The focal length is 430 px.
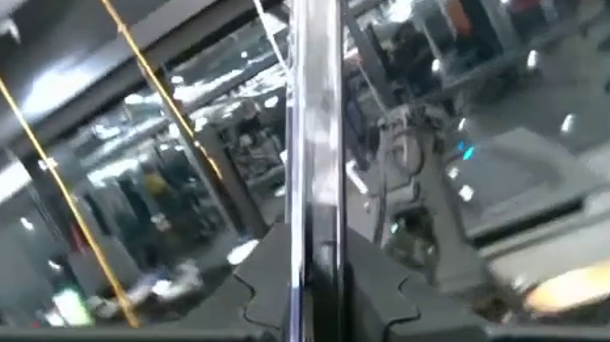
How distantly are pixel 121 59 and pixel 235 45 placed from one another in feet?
3.141

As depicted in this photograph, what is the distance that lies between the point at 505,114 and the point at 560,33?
2.252 feet

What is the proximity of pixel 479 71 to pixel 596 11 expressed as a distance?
86.4 centimetres

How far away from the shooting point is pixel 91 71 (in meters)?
3.419

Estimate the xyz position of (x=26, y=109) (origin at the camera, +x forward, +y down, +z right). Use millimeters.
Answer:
(3522, -545, -2456)

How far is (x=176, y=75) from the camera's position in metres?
3.468

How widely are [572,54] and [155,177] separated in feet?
11.189

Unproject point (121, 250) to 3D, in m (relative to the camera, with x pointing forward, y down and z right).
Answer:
(3.644, 0.713, -1.637)

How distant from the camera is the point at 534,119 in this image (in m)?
3.412

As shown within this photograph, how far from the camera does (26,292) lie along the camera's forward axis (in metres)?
3.800

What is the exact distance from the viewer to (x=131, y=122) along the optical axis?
352.4cm

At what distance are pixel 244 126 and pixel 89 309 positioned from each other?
1.887 meters

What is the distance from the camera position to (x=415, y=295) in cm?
7.0

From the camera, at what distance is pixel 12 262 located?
3.797 meters

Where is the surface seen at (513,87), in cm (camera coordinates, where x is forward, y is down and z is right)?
(339.2, -64.5, 158.9)

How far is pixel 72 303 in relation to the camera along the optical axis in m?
2.374

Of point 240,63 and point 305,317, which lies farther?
point 240,63

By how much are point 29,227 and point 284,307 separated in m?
4.507

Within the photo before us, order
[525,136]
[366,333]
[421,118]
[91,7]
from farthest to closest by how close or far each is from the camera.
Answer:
[91,7] → [525,136] → [421,118] → [366,333]

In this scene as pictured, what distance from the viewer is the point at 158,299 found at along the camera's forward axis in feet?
6.985

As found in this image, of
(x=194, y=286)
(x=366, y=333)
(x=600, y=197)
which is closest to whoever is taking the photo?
(x=366, y=333)

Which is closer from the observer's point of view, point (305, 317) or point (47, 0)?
point (305, 317)

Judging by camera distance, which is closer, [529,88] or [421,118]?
[421,118]
